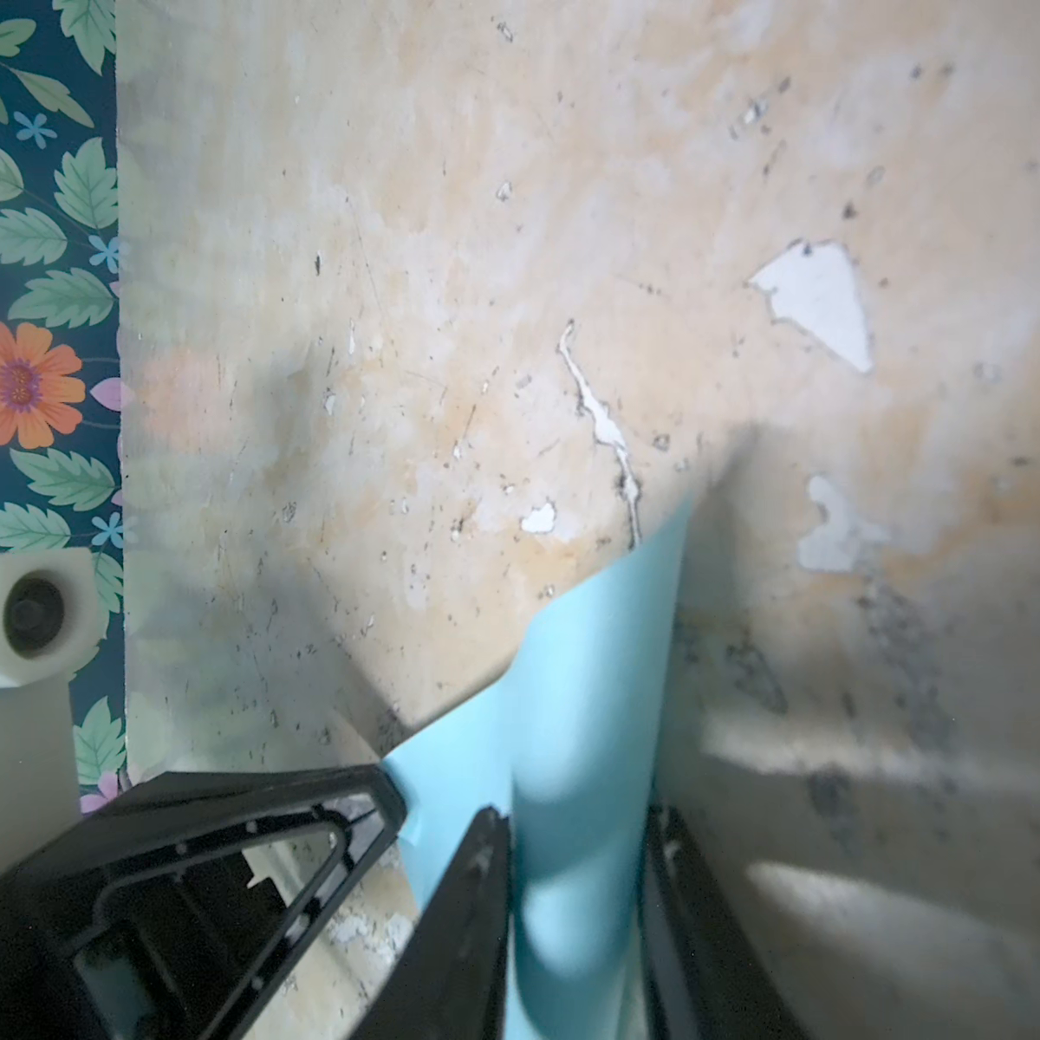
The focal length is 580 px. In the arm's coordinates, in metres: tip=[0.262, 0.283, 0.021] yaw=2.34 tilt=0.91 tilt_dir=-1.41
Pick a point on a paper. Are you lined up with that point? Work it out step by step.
Paper: at (582, 765)
Going straight down, the gripper lands at: (559, 840)
Gap right in the image ≈ 0.003 m
Gap up in the image ≈ 0.012 m
Image right, in the arm's axes = (cos(yaw), sin(yaw)) = (cos(2.34), sin(2.34)) = (-0.696, 0.718)
Image up, in the arm's axes = (-sin(yaw), cos(yaw)) = (-0.718, -0.696)
Move = gap right * image right + gap up * image up = 0.003 * (-0.696, 0.718) + 0.012 * (-0.718, -0.696) = (-0.011, -0.006) m
Goal = tip + move = (0.262, 0.283) + (-0.011, -0.006) = (0.251, 0.277) m
Distance to move = sqrt((-0.011)^2 + (-0.006)^2) = 0.013 m
Lined up (within 0.02 m)? 0.013 < 0.02, so yes
